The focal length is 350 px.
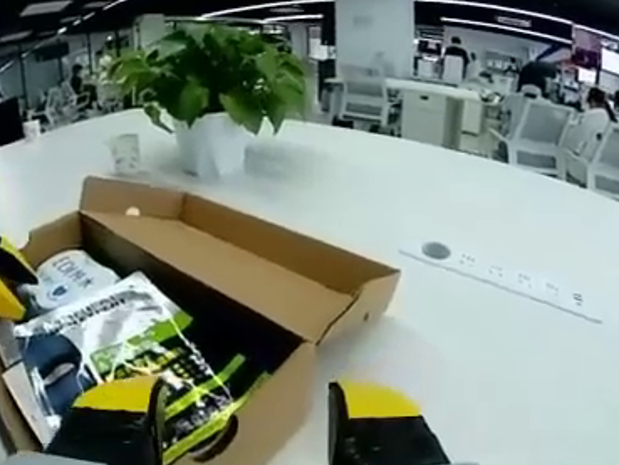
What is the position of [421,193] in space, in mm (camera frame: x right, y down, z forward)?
(207, -68, 624)

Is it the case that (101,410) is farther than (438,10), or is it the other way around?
(438,10)

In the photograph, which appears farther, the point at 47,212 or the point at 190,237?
the point at 47,212

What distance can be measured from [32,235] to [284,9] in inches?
244.23

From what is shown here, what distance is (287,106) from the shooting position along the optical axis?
0.646 m

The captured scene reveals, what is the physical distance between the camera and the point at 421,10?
5.385 m

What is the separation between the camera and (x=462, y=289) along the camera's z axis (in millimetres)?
377

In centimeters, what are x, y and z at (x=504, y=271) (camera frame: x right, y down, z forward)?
(25.5, 5.1, 41.1)

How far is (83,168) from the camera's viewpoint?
724mm

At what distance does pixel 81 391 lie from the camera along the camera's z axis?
15.4 centimetres

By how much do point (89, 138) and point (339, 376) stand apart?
117.6cm

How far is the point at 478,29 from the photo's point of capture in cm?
520.8

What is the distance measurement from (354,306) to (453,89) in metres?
3.296

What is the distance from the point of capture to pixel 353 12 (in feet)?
15.019

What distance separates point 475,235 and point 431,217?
7.9 centimetres

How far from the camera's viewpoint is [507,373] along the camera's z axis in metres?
0.266

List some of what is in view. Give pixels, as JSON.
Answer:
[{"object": "table", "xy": [566, 390]}]

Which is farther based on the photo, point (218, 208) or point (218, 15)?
point (218, 15)
